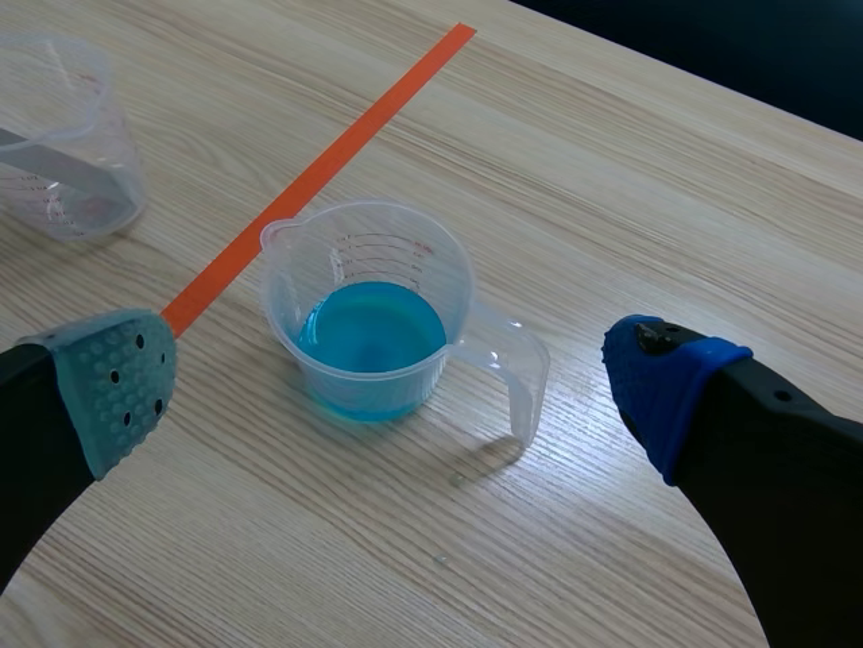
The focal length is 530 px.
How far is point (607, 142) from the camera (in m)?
0.416
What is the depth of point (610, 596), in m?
0.257
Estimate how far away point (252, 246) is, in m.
0.338
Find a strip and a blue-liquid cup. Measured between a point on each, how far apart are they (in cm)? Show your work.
Strip: pixel (186, 307), depth ≈ 31.2 cm
Blue-liquid cup: pixel (358, 242), depth ≈ 26.5 cm
Gap in the image plane ≈ 11.4 cm
Depth gap = 31.2 - 26.5 = 4.7 cm
Total distance = sqrt(gap in the image plane^2 + depth gap^2) = sqrt(11.4^2 + 4.7^2) = 12.3 cm
